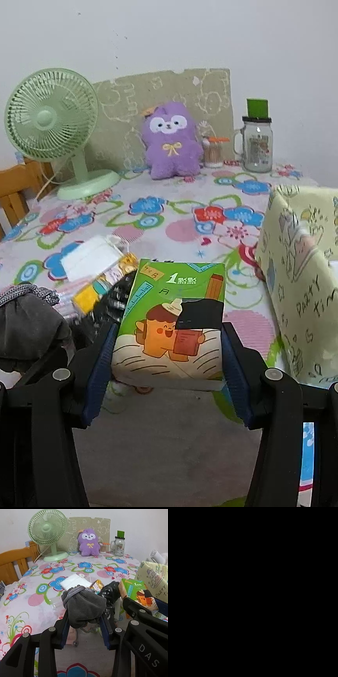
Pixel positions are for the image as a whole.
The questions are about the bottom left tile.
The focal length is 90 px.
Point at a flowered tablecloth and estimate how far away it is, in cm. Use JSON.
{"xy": [54, 580], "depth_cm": 32.4}
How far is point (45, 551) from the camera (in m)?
0.619
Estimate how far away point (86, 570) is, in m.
0.386
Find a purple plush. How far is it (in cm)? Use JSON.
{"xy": [88, 542], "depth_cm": 51.9}
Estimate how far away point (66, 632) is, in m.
0.081
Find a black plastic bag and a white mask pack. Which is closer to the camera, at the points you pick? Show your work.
Black plastic bag: pixel (110, 591), depth: about 18.8 cm
White mask pack: pixel (75, 582), depth: about 26.8 cm
Comparison: 18.8 < 26.8
Closer to the camera: black plastic bag
